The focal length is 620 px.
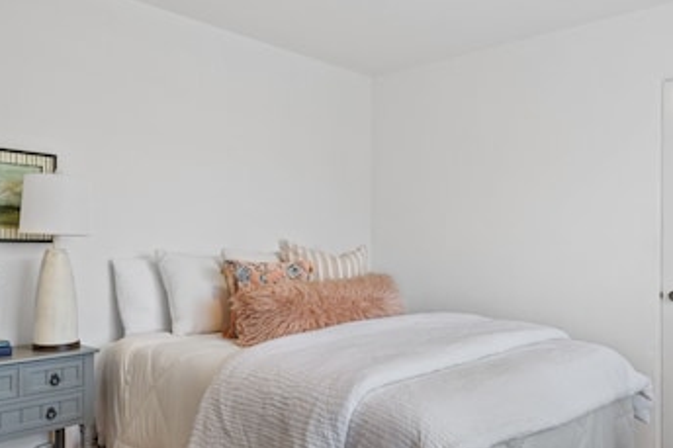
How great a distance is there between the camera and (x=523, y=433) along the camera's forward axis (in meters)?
1.83

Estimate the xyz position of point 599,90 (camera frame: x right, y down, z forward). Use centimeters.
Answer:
(142, -71, 338)

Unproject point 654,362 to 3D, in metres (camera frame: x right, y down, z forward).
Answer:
(1.62, 0.71, 3.14)

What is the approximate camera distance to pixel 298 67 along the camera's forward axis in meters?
4.01

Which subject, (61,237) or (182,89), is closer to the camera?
(61,237)

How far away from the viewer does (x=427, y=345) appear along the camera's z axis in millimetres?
2333

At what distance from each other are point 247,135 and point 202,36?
60cm

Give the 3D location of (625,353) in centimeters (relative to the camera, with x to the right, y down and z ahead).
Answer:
(151, 68, 322)

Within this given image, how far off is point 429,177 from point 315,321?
1.75m

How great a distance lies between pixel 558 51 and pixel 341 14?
1.25 metres

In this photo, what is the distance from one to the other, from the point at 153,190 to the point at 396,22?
5.18ft

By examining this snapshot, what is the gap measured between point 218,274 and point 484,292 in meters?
1.67

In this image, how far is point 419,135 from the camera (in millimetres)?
4204

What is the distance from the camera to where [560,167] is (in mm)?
3515

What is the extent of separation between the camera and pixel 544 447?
1937 millimetres

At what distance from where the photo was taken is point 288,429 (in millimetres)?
1860

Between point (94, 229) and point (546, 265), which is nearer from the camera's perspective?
point (94, 229)

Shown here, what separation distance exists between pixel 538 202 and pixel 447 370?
1.81 m

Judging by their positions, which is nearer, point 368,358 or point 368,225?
point 368,358

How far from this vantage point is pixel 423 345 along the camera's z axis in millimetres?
2338

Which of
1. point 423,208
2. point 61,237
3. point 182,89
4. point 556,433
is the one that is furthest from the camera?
point 423,208

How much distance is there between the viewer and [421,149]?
419 cm

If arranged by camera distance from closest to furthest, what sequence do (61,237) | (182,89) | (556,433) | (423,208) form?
(556,433) < (61,237) < (182,89) < (423,208)
